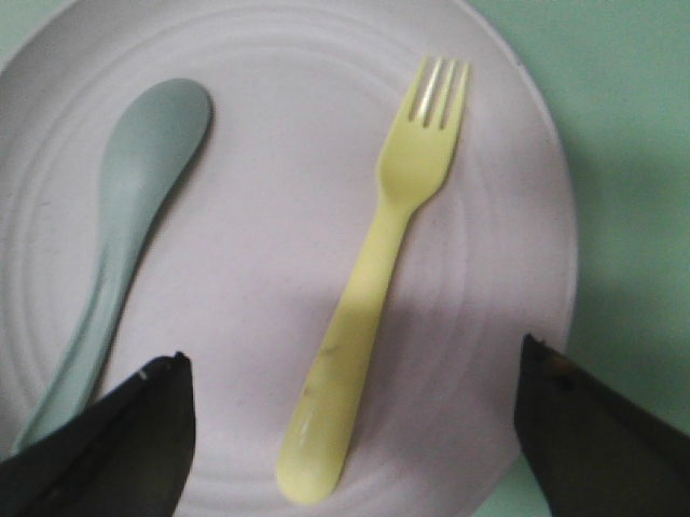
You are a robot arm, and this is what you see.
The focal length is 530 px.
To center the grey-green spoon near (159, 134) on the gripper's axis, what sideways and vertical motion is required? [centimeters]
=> Go 7.1cm left and 4.1cm up.
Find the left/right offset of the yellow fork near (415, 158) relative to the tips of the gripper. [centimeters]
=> 2.3cm right, roughly.
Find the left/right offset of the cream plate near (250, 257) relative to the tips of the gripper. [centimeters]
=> 3.8cm left, roughly.
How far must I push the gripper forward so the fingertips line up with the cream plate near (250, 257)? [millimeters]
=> 87mm in the pointing direction.
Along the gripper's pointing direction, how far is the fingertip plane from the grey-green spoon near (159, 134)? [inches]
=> The grey-green spoon near (159, 134): 3.9in.
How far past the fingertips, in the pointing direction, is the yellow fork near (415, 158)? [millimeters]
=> About 94mm along the axis.
